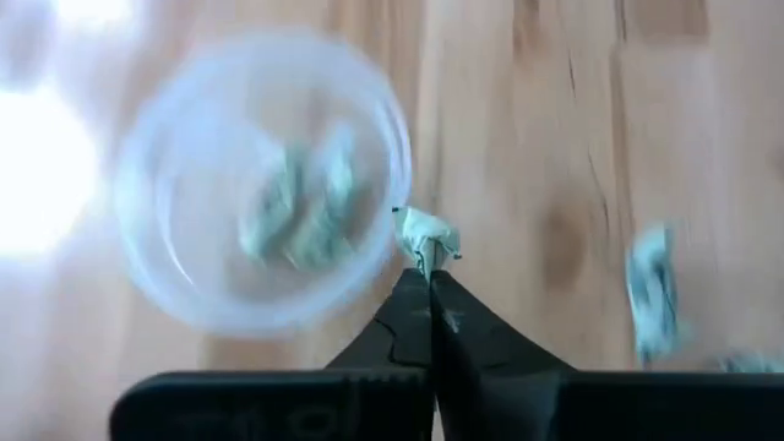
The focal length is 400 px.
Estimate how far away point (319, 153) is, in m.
0.193
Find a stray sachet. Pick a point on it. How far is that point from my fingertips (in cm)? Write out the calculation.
Where the fingertips would meet: at (431, 293), depth ≈ 11.0 cm
Stray sachet: at (652, 292), depth ≈ 15.9 cm
Forward = object depth - fingertip depth = 15.9 - 11.0 = 4.9 cm
Right of the fingertips ≈ 9.4 cm
Down from the fingertips ≈ 0.8 cm
Total distance = √(forward² + right² + down²) = √(4.9² + 9.4² + 0.8²) = 10.6 cm
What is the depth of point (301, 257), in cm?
18.2
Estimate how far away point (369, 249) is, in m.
0.179
